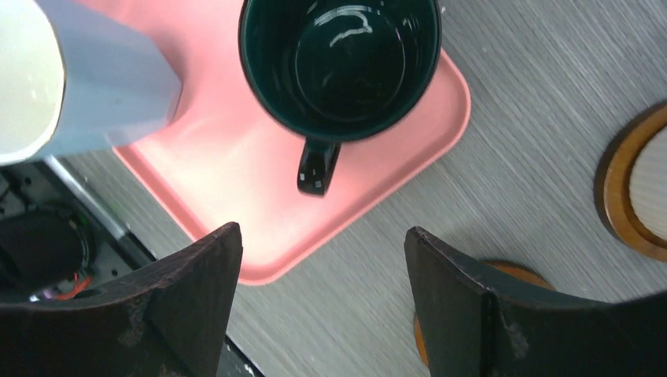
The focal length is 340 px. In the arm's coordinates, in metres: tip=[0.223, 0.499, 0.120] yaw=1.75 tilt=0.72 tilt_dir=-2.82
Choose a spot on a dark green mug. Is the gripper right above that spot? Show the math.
Dark green mug: pixel (339, 55)
Spot straight below the gripper: (342, 194)
Gap right in the image ≈ -0.001 m
Gap up in the image ≈ 0.094 m
Image right, in the arm's axes = (cos(yaw), sin(yaw)) = (cos(1.75), sin(1.75)) = (-0.178, 0.984)
Image up, in the arm's axes = (-sin(yaw), cos(yaw)) = (-0.984, -0.178)
Move = gap right × image right + gap up × image up = -0.001 × (-0.178, 0.984) + 0.094 × (-0.984, -0.178) = (-0.092, -0.018) m
Target = tip + move = (0.223, 0.499) + (-0.092, -0.018) = (0.131, 0.481) m
Length of the move = √((-0.092)² + (-0.018)²) = 0.094 m
Lined up (within 0.02 m)? 0.094 ≥ 0.02, so no
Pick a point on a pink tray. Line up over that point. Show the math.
Pink tray: pixel (214, 165)
Spot straight below the gripper: (342, 194)
Gap right in the image ≈ -0.097 m
Gap up in the image ≈ 0.021 m
Image right, in the arm's axes = (cos(yaw), sin(yaw)) = (cos(1.75), sin(1.75)) = (-0.178, 0.984)
Image up, in the arm's axes = (-sin(yaw), cos(yaw)) = (-0.984, -0.178)
Move = gap right × image right + gap up × image up = -0.097 × (-0.178, 0.984) + 0.021 × (-0.984, -0.178) = (-0.003, -0.099) m
Target = tip + move = (0.223, 0.499) + (-0.003, -0.099) = (0.220, 0.400) m
Length of the move = √((-0.003)² + (-0.099)²) = 0.099 m
Lined up before moving (within 0.02 m)? 0.099 ≥ 0.02, so no
